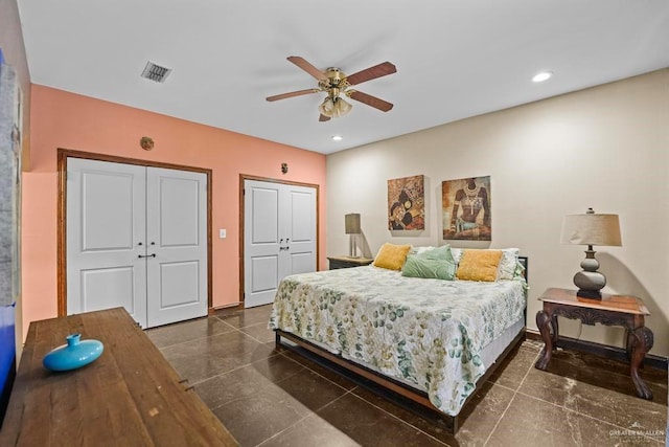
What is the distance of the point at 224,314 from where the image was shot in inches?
169

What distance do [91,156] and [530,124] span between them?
4.90 metres

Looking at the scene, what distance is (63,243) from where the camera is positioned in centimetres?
313

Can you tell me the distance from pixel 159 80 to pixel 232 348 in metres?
2.77

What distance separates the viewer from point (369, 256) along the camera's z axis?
202 inches

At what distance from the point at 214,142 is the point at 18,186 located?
3.49 metres

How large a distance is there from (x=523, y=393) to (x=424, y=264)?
147cm

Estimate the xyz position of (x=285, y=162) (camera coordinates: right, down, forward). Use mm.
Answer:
(-839, -1046, 5199)

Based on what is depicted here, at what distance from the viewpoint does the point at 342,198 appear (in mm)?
5570

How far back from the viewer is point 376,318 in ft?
7.46

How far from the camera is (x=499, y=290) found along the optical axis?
8.91 feet

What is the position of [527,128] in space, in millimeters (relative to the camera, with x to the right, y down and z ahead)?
(2192, -1081, 3424)

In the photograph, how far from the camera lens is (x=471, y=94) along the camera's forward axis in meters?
3.21

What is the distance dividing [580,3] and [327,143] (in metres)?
3.66

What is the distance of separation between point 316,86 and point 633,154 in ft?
10.1

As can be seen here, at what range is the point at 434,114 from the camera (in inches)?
149

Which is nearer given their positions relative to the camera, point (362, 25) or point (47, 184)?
point (362, 25)

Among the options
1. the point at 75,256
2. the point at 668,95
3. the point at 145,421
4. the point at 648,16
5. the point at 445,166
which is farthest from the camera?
the point at 445,166

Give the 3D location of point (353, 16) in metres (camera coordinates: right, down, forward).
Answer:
(0.13, -1.40, 2.04)

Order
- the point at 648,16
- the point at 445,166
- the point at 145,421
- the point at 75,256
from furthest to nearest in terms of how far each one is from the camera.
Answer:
the point at 445,166 > the point at 75,256 > the point at 648,16 > the point at 145,421

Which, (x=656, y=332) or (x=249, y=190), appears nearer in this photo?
(x=656, y=332)

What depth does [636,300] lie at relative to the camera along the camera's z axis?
257 centimetres

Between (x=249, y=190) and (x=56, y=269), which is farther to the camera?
(x=249, y=190)
